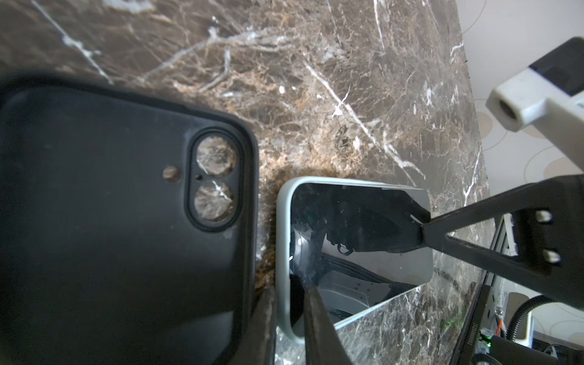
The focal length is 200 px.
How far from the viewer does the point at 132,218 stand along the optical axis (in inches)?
2.69

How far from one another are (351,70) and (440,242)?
0.139 m

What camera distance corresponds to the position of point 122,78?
0.072 metres

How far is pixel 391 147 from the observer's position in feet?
0.587

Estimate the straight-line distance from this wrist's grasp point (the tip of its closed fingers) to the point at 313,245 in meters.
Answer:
0.026

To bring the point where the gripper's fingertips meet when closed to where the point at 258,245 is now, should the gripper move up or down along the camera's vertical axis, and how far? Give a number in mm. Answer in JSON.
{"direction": "up", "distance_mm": 23}

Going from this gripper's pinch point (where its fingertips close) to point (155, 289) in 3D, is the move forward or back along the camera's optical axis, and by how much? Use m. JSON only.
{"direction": "back", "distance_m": 0.023}

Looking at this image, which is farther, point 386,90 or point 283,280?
point 386,90

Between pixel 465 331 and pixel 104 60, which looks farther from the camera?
pixel 465 331

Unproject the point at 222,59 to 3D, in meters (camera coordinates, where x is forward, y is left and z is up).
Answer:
(0.094, 0.031, 0.053)

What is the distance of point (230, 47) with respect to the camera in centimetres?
9.7

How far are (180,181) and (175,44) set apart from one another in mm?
53

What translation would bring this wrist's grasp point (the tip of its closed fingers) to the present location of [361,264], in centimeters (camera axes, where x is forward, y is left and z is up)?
(3.0, -4.5, 0.4)

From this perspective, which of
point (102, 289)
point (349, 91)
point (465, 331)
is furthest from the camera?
point (465, 331)

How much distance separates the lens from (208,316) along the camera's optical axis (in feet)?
0.263

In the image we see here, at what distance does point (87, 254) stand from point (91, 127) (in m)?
0.037

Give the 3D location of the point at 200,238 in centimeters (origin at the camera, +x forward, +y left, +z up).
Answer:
(8.0, 3.5, -2.1)

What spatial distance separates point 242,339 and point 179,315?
27 mm

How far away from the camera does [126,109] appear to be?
0.230 feet

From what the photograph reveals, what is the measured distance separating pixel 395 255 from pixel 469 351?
205 millimetres

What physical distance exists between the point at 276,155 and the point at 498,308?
411mm

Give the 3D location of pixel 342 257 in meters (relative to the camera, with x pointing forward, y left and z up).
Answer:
(0.115, -0.030, -0.040)

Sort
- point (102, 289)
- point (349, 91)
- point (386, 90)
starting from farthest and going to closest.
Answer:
point (386, 90) > point (349, 91) > point (102, 289)

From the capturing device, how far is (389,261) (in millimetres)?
142

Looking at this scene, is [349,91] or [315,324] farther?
[349,91]

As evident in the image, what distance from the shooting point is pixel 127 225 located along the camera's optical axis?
67 millimetres

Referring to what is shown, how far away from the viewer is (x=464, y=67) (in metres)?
0.340
